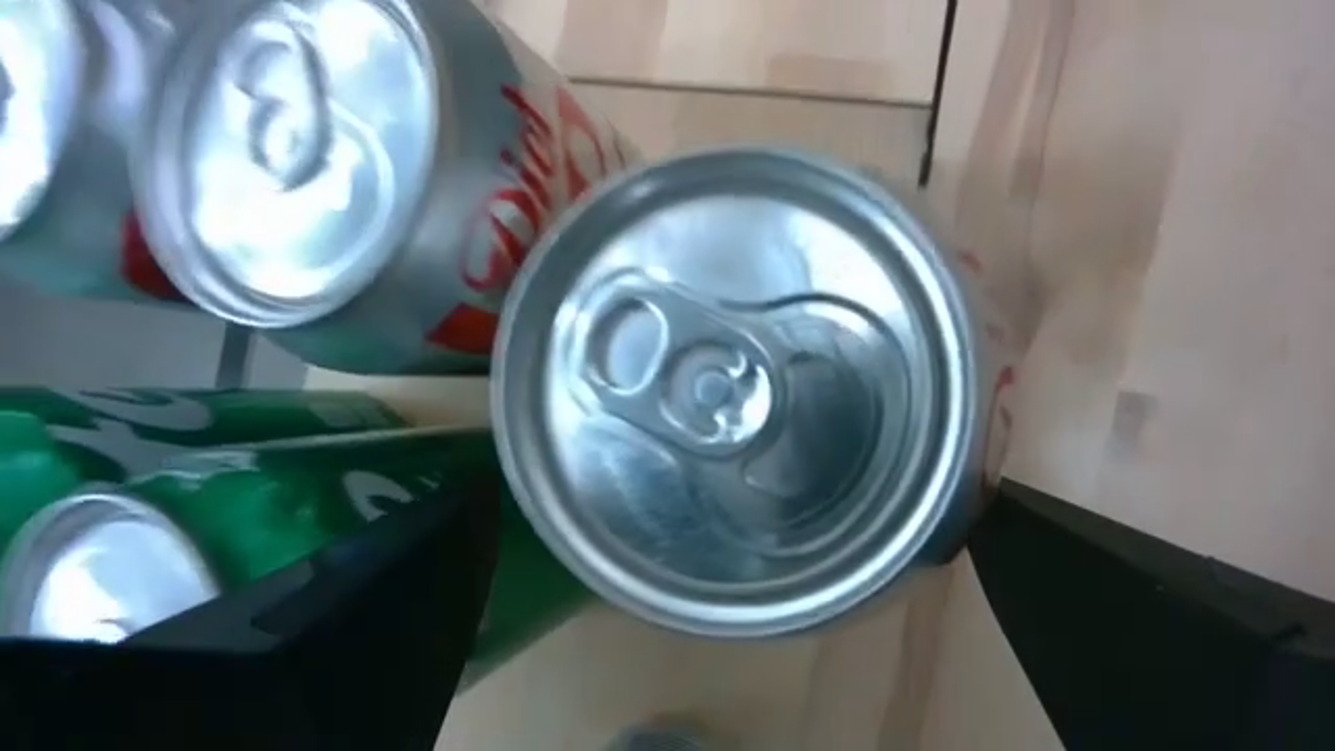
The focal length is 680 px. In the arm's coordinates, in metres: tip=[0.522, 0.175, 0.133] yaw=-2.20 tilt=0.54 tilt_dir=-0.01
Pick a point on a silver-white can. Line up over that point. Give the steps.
Silver-white can: at (754, 376)
Where the gripper would land: (736, 499)
Offset right in the image ≈ 0.011 m
Offset up in the image ≈ 0.017 m
Image right, in the arm's axes = (cos(yaw), sin(yaw)) = (cos(-2.20), sin(-2.20)) = (-0.589, -0.808)
Image up, in the arm's axes = (-sin(yaw), cos(yaw)) = (0.808, -0.589)
Move = offset right × image right + offset up × image up = 0.011 × (-0.589, -0.808) + 0.017 × (0.808, -0.589) = (0.007, -0.019) m
Goal = tip + move = (0.522, 0.175) + (0.007, -0.019) = (0.529, 0.156) m
Distance to move = √(0.007² + (-0.019)²) = 0.02025 m
Lined up before the move (within 0.02 m)? 0.02025 ≥ 0.02, so no
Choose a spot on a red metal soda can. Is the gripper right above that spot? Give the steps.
Red metal soda can: at (372, 147)
Where the gripper would land: (736, 499)
Offset right in the image ≈ -0.040 m
Offset up in the image ≈ 0.049 m
Image right, in the arm's axes = (cos(yaw), sin(yaw)) = (cos(-2.20), sin(-2.20)) = (-0.589, -0.808)
Image up, in the arm's axes = (-sin(yaw), cos(yaw)) = (0.808, -0.589)
Move = offset right × image right + offset up × image up = -0.040 × (-0.589, -0.808) + 0.049 × (0.808, -0.589) = (0.063, 0.003) m
Goal = tip + move = (0.522, 0.175) + (0.063, 0.003) = (0.585, 0.178) m
Distance to move = √(0.063² + 0.003²) = 0.063 m
Lined up (within 0.02 m)? 0.063 ≥ 0.02, so no
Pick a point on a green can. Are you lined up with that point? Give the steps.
Green can: at (257, 501)
Where the gripper would land: (736, 499)
Offset right in the image ≈ -0.072 m
Offset up in the image ≈ -0.001 m
Image right, in the arm's axes = (cos(yaw), sin(yaw)) = (cos(-2.20), sin(-2.20)) = (-0.589, -0.808)
Image up, in the arm's axes = (-sin(yaw), cos(yaw)) = (0.808, -0.589)
Move = offset right × image right + offset up × image up = -0.072 × (-0.589, -0.808) + (-0.001) × (0.808, -0.589) = (0.042, 0.059) m
Goal = tip + move = (0.522, 0.175) + (0.042, 0.059) = (0.564, 0.234) m
Distance to move = √(0.042² + 0.059²) = 0.072 m
Lined up (within 0.02 m)? 0.072 ≥ 0.02, so no
